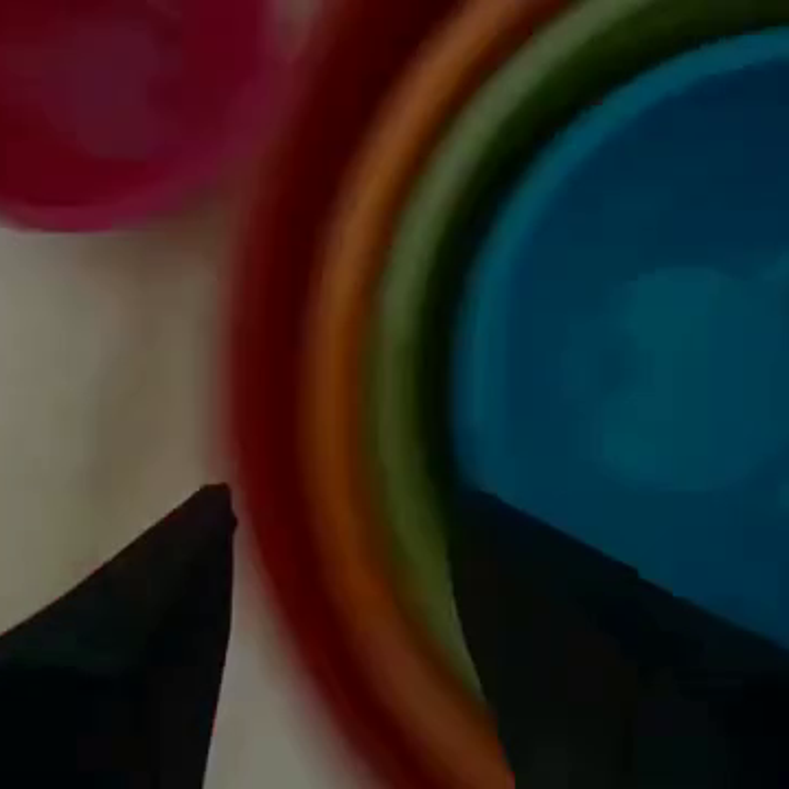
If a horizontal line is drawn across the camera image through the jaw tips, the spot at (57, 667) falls below it.
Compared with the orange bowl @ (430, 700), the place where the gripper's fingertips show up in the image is higher.
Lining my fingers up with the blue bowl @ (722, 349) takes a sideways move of 9.7 centimeters to the right.
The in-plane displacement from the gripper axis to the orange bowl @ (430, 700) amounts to 1.7 centimeters to the right and 4.9 centimeters down.
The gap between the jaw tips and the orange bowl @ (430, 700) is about 5.5 centimeters.
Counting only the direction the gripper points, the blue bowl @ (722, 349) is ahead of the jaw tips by 7.5 centimeters.
